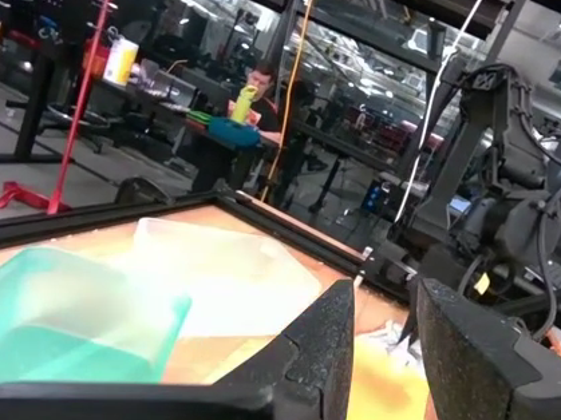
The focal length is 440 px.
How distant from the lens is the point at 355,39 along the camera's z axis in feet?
11.202

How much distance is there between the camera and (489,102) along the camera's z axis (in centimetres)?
66.1

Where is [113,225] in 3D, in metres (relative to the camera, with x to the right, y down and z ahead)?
(-0.212, 0.020, 0.592)

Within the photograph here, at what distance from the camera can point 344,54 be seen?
344.9 centimetres

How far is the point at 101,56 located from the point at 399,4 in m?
2.217

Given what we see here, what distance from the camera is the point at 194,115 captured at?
7.128 ft

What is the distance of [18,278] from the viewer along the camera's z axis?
0.350 m

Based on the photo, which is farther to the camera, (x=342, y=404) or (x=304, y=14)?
(x=304, y=14)

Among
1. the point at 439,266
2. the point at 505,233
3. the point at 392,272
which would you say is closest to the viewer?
the point at 505,233

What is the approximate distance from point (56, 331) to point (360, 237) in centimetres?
328.1

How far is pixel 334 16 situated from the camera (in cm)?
343.9

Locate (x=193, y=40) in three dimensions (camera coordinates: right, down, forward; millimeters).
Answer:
(-694, -1385, 3709)

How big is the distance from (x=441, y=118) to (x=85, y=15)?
5.998ft

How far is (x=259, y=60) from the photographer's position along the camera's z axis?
360.9 centimetres

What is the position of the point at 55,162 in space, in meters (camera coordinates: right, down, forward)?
(-1.457, -0.310, 3.085)

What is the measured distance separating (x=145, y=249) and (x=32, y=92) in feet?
9.086

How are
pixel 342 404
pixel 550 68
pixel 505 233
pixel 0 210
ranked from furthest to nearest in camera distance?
pixel 550 68 > pixel 0 210 > pixel 505 233 > pixel 342 404

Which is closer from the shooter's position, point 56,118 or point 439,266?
point 439,266

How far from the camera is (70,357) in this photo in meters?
0.356

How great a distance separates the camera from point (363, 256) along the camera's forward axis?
2.803 feet

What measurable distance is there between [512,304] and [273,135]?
7.648 ft

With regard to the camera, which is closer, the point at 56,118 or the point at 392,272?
the point at 392,272

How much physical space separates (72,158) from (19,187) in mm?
862
